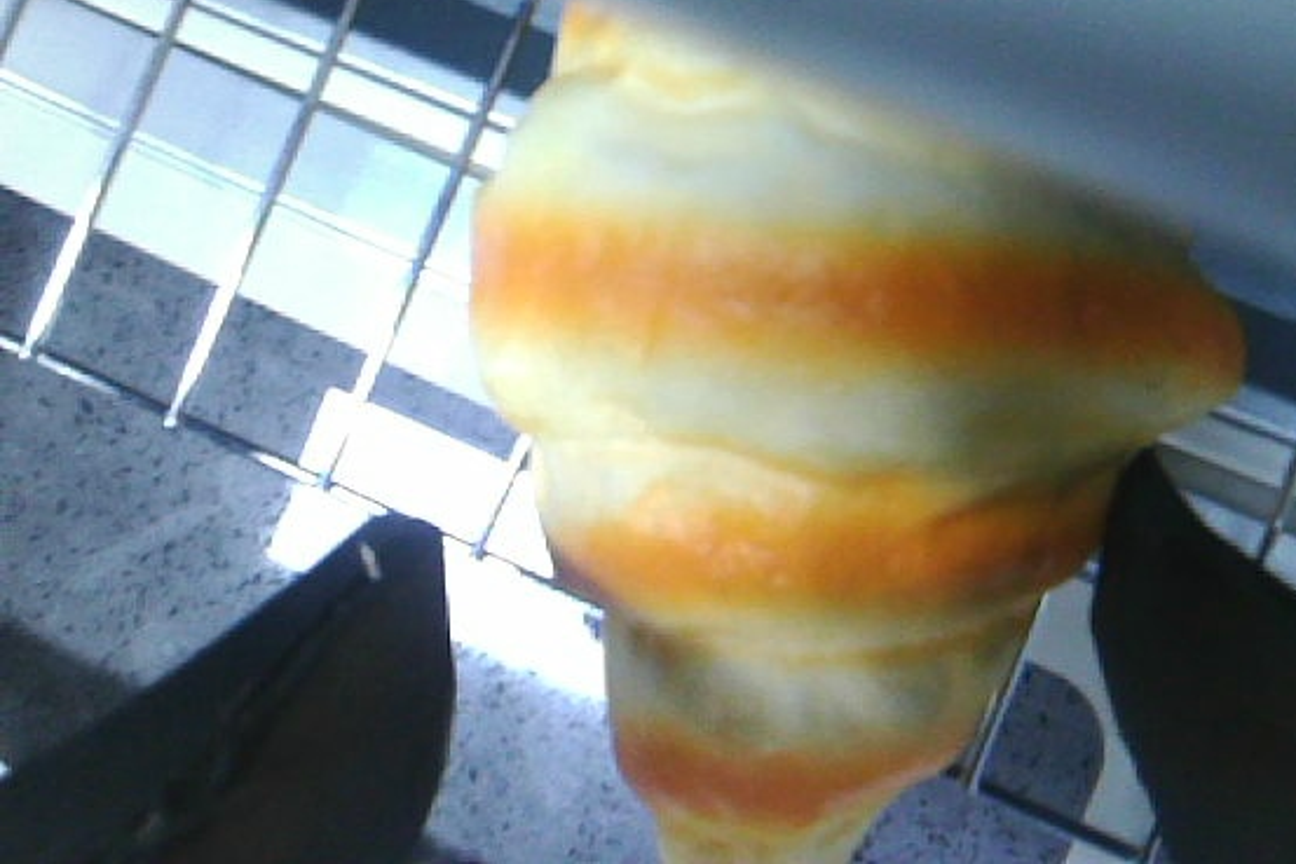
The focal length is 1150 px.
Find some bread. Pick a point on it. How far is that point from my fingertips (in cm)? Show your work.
Where the fingertips would meet: at (772, 591), depth ≈ 11.7 cm
Bread: at (835, 371), depth ≈ 10.8 cm
Forward = object depth - fingertip depth = 10.8 - 11.7 = -0.9 cm
Right of the fingertips ≈ 0.6 cm
Down from the fingertips ≈ -2.3 cm
Total distance = sqrt(forward^2 + right^2 + down^2) = sqrt((-0.9)^2 + 0.6^2 + (-2.3)^2) = 2.5 cm
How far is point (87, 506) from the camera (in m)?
0.231
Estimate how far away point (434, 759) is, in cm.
11.2
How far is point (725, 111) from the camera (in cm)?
11.3
